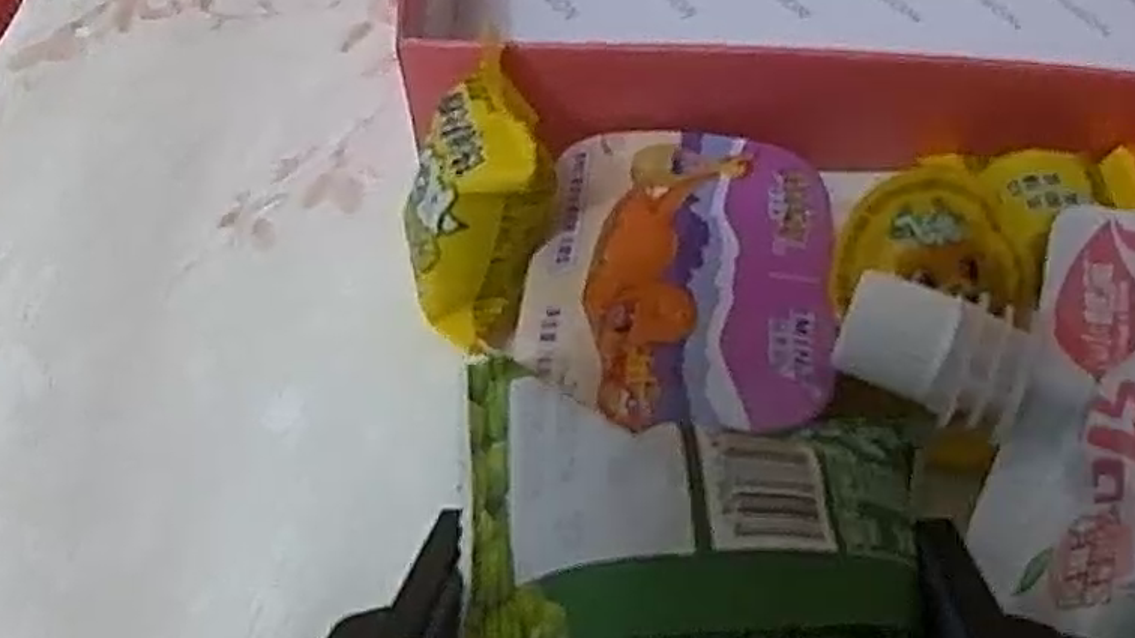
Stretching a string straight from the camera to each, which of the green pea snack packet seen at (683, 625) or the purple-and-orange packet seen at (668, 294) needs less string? the green pea snack packet
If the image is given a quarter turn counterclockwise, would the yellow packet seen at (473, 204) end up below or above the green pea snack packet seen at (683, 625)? below
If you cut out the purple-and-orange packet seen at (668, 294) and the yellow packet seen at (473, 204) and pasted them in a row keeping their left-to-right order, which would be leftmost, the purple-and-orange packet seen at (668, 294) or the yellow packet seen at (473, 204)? the yellow packet
